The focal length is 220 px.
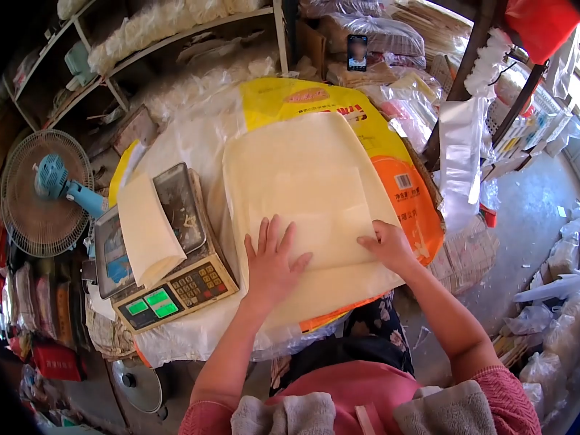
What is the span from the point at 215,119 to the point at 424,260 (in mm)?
765

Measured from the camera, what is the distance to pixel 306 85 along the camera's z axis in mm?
736

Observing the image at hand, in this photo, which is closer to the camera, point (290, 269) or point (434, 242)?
point (290, 269)

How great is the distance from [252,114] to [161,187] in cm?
37.0

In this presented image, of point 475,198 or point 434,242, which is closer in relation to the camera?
point 475,198

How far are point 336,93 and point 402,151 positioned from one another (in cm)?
33.3

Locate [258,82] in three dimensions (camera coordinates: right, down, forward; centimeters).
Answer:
(-13.5, -53.0, 75.9)

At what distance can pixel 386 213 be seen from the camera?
1.401 ft

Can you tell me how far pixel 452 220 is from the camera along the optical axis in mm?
381

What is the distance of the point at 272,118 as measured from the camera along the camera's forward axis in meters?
0.64

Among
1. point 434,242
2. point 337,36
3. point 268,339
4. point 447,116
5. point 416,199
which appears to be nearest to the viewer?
point 447,116

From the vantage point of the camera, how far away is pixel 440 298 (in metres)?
0.27

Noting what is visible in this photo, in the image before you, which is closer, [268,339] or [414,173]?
[268,339]

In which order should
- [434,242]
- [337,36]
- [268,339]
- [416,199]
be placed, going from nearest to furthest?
1. [268,339]
2. [434,242]
3. [416,199]
4. [337,36]

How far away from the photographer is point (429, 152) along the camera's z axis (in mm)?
470

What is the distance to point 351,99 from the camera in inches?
25.93

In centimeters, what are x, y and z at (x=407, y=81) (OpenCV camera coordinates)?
(44.3, -53.8, 66.1)

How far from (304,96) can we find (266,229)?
1.746ft

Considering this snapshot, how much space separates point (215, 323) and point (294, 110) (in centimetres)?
63.3

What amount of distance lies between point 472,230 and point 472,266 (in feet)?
0.59

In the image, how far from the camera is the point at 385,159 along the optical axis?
528 millimetres

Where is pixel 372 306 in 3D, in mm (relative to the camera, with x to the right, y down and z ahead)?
(197, 215, 483)

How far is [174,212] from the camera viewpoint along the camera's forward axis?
0.45 meters
